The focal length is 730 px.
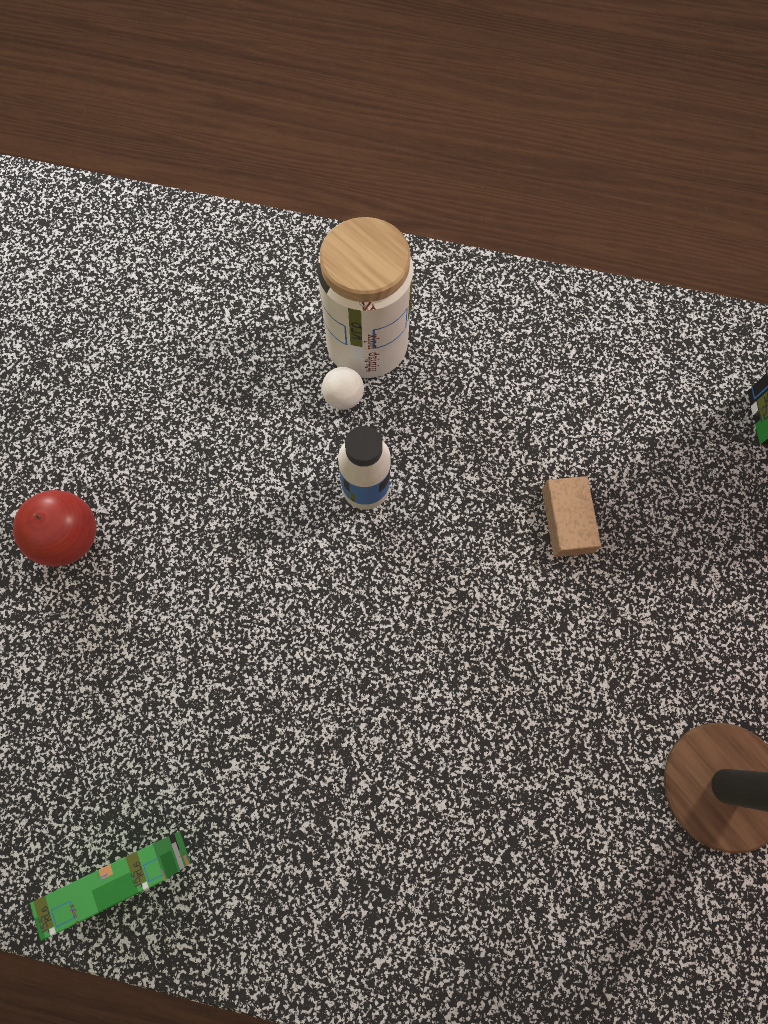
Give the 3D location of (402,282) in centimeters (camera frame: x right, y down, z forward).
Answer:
(1.5, -18.6, 59.0)

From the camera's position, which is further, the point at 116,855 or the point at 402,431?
the point at 402,431

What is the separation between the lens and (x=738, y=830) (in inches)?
23.00

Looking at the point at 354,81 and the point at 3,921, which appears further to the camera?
the point at 354,81

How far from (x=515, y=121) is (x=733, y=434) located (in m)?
1.27

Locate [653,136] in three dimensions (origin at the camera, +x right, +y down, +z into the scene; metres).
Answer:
(0.614, -0.856, 1.657)

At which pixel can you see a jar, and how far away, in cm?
(366, 295), 58.0 cm

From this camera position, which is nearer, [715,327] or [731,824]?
[731,824]

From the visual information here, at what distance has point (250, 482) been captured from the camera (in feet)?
2.22

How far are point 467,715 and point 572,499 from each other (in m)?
0.21

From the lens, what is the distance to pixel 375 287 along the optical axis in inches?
22.73

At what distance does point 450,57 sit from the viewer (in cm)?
172.2

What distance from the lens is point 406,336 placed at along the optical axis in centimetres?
68.1

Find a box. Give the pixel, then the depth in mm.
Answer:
(571, 516), 644 mm

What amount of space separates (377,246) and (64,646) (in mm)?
431

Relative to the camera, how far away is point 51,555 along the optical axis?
608 millimetres

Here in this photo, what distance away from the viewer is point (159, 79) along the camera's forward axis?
169.4 cm

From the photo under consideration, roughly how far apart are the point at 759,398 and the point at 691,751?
0.33m

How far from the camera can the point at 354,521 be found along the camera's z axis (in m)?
0.67
